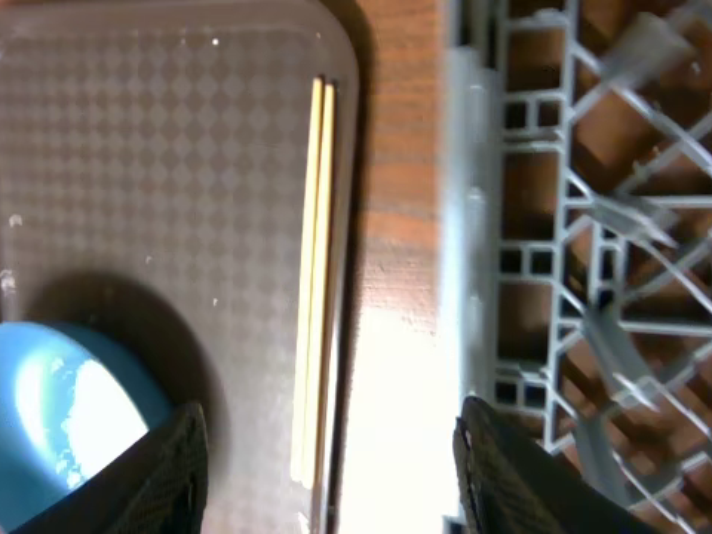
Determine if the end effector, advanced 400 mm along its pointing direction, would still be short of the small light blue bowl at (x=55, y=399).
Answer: No
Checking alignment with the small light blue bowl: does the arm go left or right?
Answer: Left
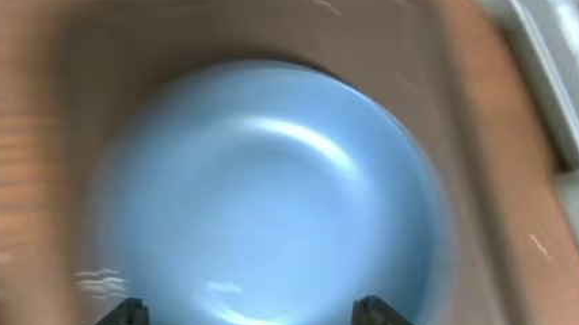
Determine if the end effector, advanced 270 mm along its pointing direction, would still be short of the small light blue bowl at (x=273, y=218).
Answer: No
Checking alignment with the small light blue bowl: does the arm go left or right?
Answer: Right
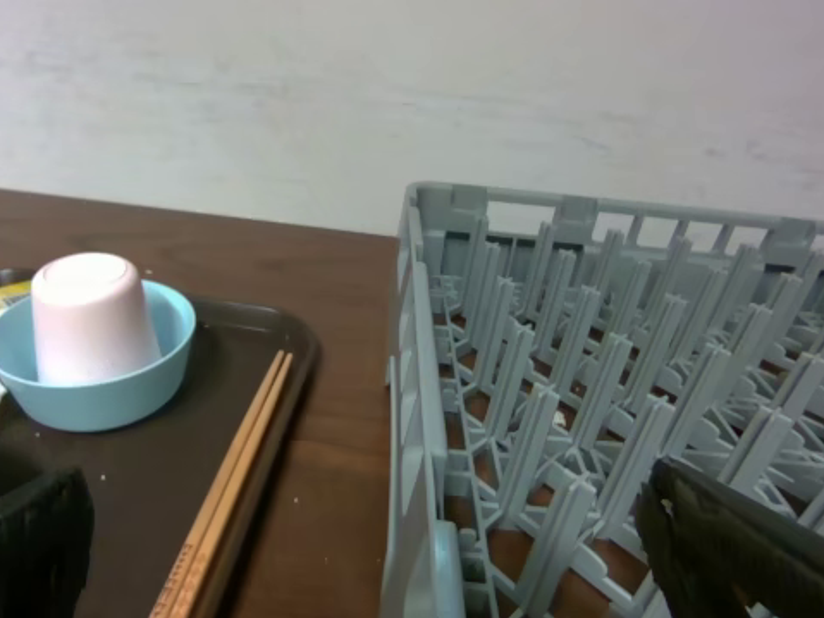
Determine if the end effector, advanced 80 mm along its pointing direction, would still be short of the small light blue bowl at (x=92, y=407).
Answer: Yes
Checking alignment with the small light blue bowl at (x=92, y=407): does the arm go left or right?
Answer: Left
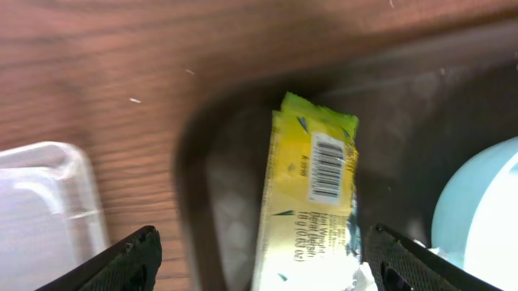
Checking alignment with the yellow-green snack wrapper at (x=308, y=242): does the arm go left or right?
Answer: Right
